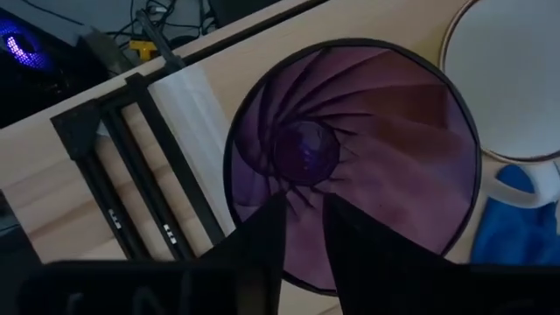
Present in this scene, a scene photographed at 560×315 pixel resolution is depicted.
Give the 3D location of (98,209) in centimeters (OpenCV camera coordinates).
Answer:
(-25.1, 6.8, 38.3)

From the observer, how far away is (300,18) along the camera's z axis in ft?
0.816

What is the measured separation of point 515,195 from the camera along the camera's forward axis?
18.5cm

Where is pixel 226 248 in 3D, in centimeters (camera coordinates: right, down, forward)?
(-1.3, 2.0, 6.5)

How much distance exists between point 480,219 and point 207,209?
1.351 feet

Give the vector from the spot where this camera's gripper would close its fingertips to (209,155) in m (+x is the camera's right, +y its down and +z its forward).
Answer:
(-0.074, -0.023, 0.138)

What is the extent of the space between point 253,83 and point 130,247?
0.290 meters

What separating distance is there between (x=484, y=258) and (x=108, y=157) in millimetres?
553

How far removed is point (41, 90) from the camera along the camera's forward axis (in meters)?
0.682

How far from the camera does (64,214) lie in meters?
0.382

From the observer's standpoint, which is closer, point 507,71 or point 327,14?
point 507,71

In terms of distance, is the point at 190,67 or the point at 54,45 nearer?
the point at 190,67

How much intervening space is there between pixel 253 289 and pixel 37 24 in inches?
66.32

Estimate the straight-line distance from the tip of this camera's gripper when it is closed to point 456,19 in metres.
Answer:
0.128

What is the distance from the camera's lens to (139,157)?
37.9 cm

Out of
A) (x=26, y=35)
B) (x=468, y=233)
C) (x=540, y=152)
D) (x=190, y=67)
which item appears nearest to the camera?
(x=540, y=152)

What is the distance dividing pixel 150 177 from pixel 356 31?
0.311 m

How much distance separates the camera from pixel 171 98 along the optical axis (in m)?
0.245

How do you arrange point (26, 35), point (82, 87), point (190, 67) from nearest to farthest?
point (190, 67)
point (26, 35)
point (82, 87)

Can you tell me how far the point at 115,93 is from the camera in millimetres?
372

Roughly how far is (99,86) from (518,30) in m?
0.437

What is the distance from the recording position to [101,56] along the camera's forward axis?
1.047m

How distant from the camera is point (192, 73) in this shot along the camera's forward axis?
0.245 metres

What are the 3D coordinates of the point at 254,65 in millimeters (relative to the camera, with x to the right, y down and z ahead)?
(-24, -83, 247)

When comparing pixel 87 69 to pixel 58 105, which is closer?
pixel 58 105

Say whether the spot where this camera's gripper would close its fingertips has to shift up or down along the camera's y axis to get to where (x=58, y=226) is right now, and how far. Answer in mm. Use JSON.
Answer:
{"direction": "down", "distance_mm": 71}

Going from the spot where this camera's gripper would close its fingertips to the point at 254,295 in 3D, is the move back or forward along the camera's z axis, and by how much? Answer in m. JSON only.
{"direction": "back", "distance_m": 0.063}
